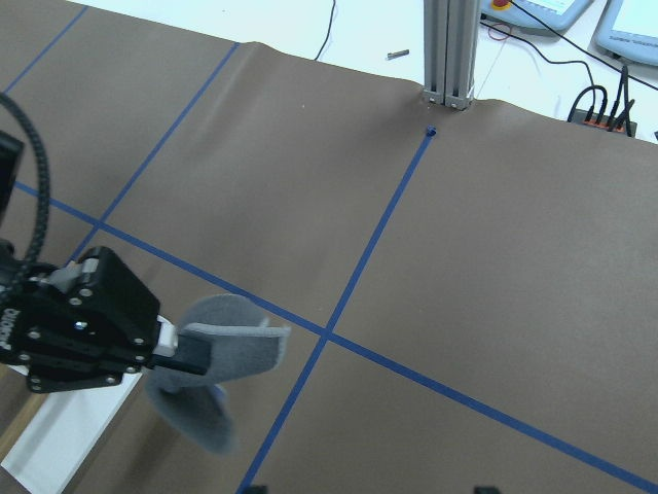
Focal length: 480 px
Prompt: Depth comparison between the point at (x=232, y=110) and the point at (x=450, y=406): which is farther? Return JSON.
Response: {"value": "point at (x=232, y=110)"}

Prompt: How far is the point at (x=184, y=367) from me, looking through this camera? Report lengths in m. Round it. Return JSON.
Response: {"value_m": 0.36}

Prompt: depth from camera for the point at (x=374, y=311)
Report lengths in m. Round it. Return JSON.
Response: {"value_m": 0.58}

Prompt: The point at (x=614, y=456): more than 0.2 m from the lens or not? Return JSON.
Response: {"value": true}

